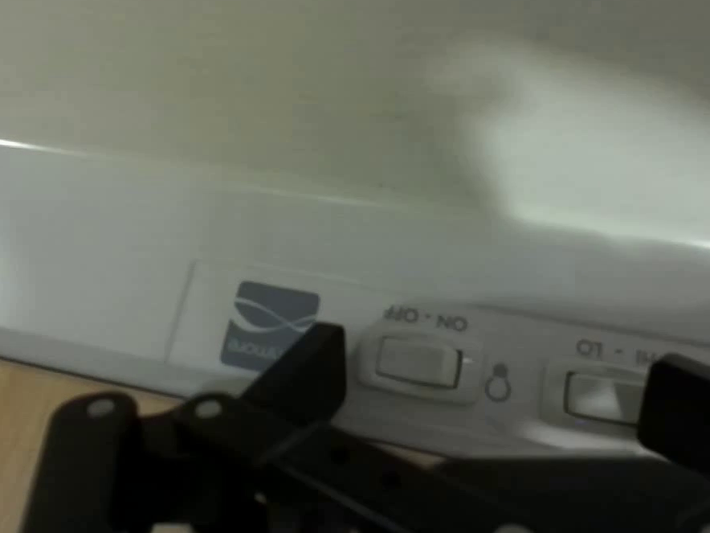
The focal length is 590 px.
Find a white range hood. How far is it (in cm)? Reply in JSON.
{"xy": [535, 149], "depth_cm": 13.5}
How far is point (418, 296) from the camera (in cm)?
15.2
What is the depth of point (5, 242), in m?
0.171
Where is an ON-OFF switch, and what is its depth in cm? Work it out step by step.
Location: (421, 362)
Edges: (379, 354), (459, 368)
Apparent size = √((459 − 379)² + (368 − 354)²) = 81 px
True size ≈ 2.0 cm
Depth = focal length × true size / apparent size = 590 × 2.0 / 81 = 14.6 cm
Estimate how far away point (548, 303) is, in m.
0.147
